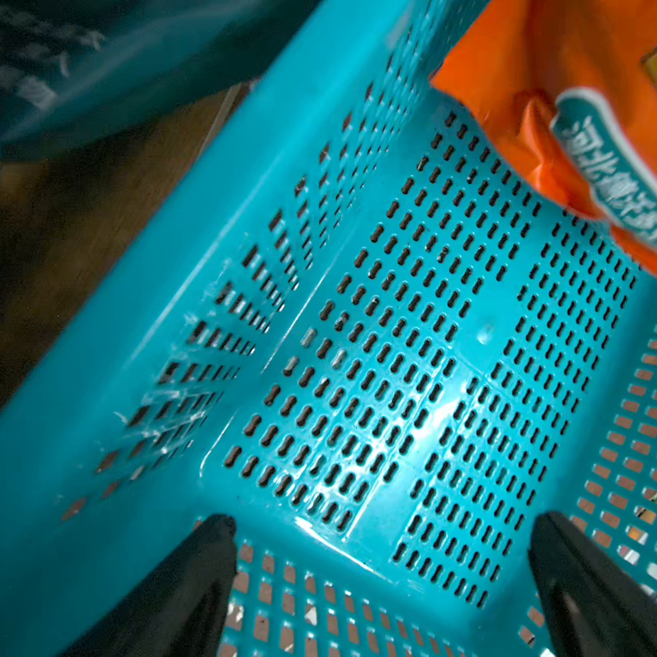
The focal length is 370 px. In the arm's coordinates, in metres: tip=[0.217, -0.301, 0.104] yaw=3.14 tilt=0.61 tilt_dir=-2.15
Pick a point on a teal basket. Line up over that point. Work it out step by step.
Teal basket: pixel (370, 359)
Spot straight below the gripper: (311, 441)
Gap right in the picture ≈ 0.029 m
Gap up in the picture ≈ 0.037 m
Picture right, in the arm's axes = (cos(yaw), sin(yaw)) = (cos(3.14), sin(3.14)) = (-1.000, 0.002)
Picture up, in the arm's axes = (-sin(yaw), cos(yaw)) = (-0.002, -1.000)
Move = gap right × picture right + gap up × picture up = 0.029 × (-1.000, 0.002) + 0.037 × (-0.002, -1.000) = (-0.029, -0.037) m
New position = tip + move = (0.217, -0.301) + (-0.029, -0.037) = (0.188, -0.338) m
Length of the move = √((-0.029)² + (-0.037)²) = 0.047 m
Lined up before moving (within 0.02 m)? 0.047 ≥ 0.02, so no
